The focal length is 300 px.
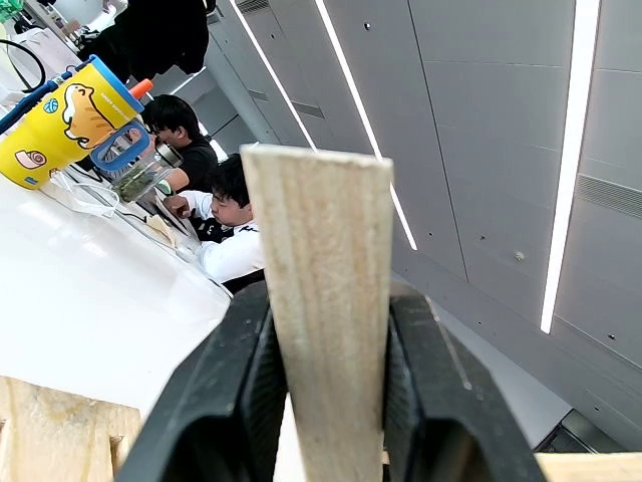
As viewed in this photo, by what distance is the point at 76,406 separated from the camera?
0.741 feet

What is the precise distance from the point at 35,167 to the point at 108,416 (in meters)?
0.406

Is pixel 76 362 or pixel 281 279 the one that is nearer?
pixel 281 279

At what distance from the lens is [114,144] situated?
509 mm

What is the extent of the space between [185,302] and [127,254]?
137 millimetres

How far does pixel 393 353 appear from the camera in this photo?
0.063 meters

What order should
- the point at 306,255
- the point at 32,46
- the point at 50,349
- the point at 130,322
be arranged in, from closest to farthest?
the point at 306,255, the point at 50,349, the point at 130,322, the point at 32,46

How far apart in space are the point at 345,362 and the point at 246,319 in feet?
0.080

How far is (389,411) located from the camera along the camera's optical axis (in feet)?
0.220

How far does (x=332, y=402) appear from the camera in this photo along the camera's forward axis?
72 millimetres

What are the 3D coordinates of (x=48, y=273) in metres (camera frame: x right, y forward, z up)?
(-0.322, 0.349, -0.012)

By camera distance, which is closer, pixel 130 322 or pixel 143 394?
pixel 143 394

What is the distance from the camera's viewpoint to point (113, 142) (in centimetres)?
50.3

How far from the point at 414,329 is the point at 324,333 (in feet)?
0.063

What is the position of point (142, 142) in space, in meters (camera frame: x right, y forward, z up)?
(-0.322, 0.531, 0.211)

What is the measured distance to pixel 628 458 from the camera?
0.258ft

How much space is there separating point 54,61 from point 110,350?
1.173m

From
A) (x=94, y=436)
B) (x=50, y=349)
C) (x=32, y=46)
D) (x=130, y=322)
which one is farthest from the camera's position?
(x=32, y=46)

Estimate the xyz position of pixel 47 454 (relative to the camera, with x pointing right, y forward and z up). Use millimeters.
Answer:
(-174, 185, -119)

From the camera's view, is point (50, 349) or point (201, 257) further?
point (201, 257)

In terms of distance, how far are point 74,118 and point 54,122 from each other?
1.00 inches

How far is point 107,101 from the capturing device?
0.436 m

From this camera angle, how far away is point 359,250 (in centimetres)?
5.8
